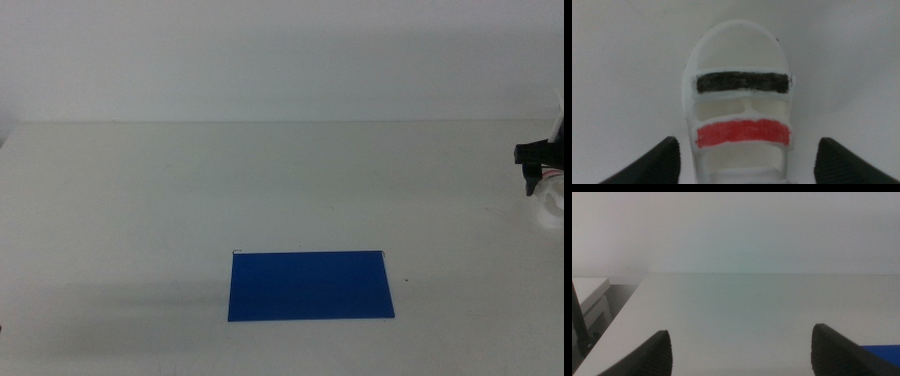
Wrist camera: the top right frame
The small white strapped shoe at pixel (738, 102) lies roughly 3.0 centimetres from the fingertips.
